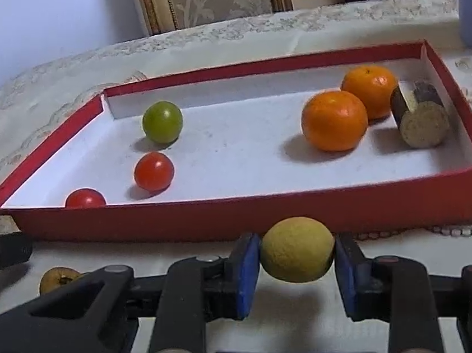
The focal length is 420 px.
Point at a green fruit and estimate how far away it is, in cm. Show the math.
Pixel: (162, 121)
Edges: (162, 100), (162, 144)
Apparent size = 144 - 100 = 44 px
Physical size ~ 3.5 cm
Distance = focal length * physical size / apparent size = 420 * 3.5 / 44 = 33.4 cm
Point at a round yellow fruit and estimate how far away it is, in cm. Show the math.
Pixel: (296, 249)
Edges: (297, 217), (297, 282)
Apparent size = 282 - 217 = 65 px
Physical size ~ 2.2 cm
Distance = focal length * physical size / apparent size = 420 * 2.2 / 65 = 14.2 cm
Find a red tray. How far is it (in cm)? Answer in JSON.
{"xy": [246, 166], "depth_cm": 28.1}
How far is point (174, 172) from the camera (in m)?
0.28
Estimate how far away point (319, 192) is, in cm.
18.8
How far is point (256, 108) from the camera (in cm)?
35.8
